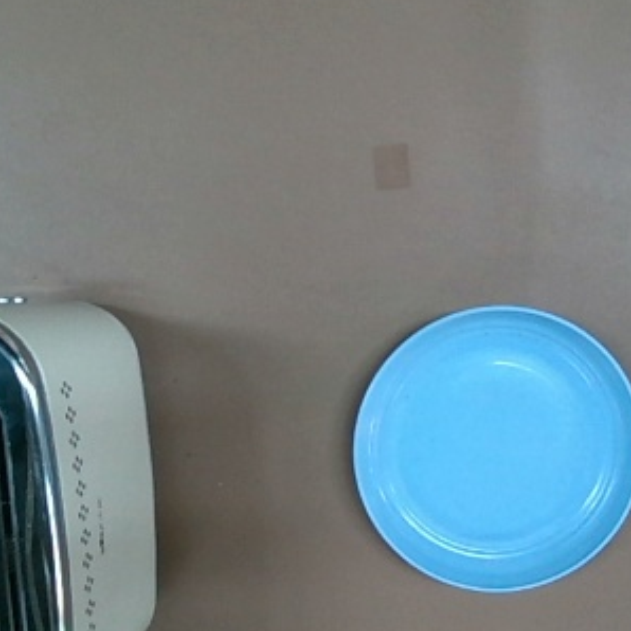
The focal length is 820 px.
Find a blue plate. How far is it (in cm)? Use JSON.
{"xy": [498, 428], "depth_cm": 57.1}
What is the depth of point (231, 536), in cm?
58.5
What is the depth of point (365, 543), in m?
0.587
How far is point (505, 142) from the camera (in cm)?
55.4
